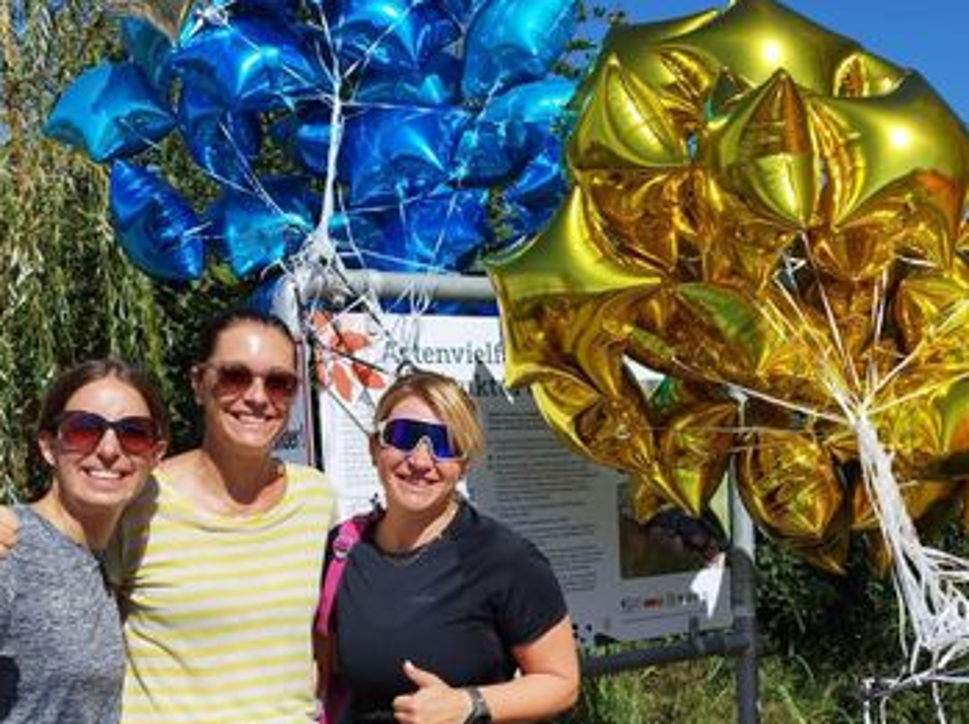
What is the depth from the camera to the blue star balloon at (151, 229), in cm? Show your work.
Edge pixels: (114, 162), (194, 281)
Actual size across the view ~ 38.4 cm
Size in pixels = sqrt((194 - 114)**2 + (281 - 162)**2) = 143 px
Focal length ~ 1330 px
Depth = focal length * actual size / size in pixels = 1330 * 38.4 / 143 = 357.1 cm
